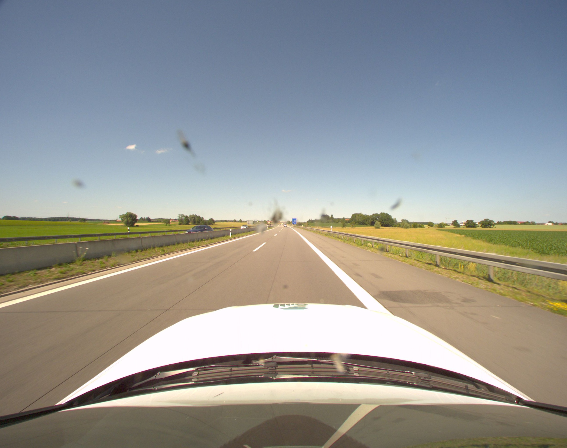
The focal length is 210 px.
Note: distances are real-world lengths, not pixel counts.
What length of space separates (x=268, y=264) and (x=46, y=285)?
20.6 feet

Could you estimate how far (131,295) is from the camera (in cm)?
474

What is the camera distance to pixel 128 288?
5.26 meters

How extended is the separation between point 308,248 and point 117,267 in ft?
30.6

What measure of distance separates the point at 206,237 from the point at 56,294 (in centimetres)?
1571

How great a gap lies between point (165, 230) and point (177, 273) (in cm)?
3100

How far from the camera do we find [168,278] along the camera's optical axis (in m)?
6.19

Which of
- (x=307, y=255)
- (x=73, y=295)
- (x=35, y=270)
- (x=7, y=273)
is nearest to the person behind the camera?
(x=73, y=295)

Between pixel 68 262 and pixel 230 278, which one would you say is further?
pixel 68 262

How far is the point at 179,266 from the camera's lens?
802 centimetres

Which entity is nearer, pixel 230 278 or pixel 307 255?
pixel 230 278

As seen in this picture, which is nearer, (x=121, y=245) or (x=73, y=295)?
(x=73, y=295)

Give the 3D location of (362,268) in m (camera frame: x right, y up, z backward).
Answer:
(2.57, -1.53, -7.25)

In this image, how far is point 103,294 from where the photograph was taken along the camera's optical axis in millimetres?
4769

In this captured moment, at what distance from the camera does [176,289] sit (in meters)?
5.09

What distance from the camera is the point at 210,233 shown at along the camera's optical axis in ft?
71.1

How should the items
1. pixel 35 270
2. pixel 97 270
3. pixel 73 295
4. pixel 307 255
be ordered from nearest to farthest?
pixel 73 295
pixel 35 270
pixel 97 270
pixel 307 255

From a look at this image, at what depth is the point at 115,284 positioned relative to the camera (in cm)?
561

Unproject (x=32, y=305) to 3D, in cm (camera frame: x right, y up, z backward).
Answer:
(-510, -163, -424)

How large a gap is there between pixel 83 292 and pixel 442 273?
960 cm

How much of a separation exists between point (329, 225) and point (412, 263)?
715 inches

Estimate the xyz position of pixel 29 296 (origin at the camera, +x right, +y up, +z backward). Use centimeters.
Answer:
(-576, -163, -474)

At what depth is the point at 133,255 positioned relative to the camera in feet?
32.8
